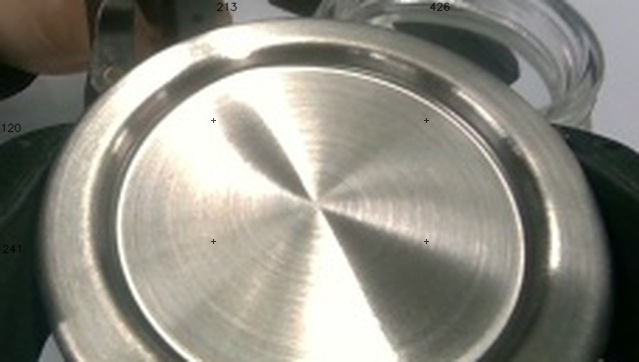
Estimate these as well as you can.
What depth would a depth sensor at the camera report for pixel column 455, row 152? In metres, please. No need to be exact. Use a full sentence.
The depth at pixel column 455, row 152 is 0.08 metres.
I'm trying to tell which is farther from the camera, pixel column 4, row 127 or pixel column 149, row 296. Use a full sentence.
Between pixel column 4, row 127 and pixel column 149, row 296, the greater distance from the camera belongs to pixel column 4, row 127.
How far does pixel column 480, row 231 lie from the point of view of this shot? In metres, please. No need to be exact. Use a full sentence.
Looking through the camera, pixel column 480, row 231 is about 0.08 metres away.
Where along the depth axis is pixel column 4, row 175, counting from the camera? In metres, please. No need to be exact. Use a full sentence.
Pixel column 4, row 175 appears at a camera distance of 0.07 metres.
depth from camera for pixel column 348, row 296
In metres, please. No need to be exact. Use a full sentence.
The distance between the camera and pixel column 348, row 296 comes out to 0.07 metres.
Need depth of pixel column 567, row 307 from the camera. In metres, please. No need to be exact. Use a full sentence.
Pixel column 567, row 307 appears at a camera distance of 0.07 metres.
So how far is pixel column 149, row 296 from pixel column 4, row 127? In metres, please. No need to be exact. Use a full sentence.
The Euclidean distance from pixel column 149, row 296 to pixel column 4, row 127 measures 0.28 metres.
